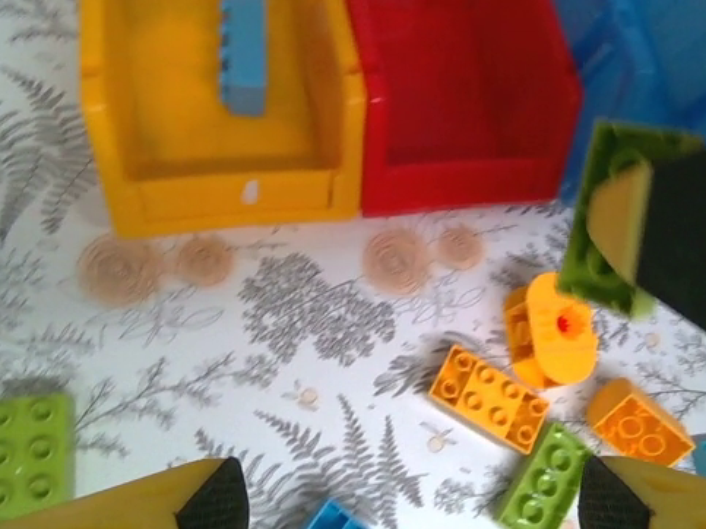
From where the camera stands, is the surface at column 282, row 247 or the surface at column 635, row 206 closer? the surface at column 635, row 206
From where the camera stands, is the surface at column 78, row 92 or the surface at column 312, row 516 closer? the surface at column 312, row 516
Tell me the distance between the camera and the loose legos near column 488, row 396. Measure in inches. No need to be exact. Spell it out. twelve inches
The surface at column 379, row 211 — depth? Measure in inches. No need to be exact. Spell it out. twelve inches
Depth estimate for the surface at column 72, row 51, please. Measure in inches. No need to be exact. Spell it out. thirteen inches
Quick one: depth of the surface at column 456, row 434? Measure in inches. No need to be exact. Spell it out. twelve inches
